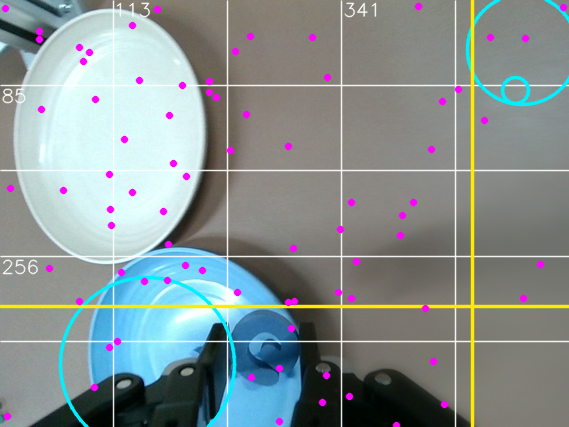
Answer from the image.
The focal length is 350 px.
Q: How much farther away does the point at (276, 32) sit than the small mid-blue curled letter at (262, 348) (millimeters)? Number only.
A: 94
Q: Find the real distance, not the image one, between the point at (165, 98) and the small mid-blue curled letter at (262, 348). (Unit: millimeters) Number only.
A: 213
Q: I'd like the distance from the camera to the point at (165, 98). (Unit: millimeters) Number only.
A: 271
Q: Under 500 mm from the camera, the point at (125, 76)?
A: Yes
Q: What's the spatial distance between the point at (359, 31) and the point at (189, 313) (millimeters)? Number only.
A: 241
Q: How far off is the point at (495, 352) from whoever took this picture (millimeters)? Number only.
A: 206
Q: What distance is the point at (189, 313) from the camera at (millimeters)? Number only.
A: 277
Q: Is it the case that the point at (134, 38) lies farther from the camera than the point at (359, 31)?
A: Yes
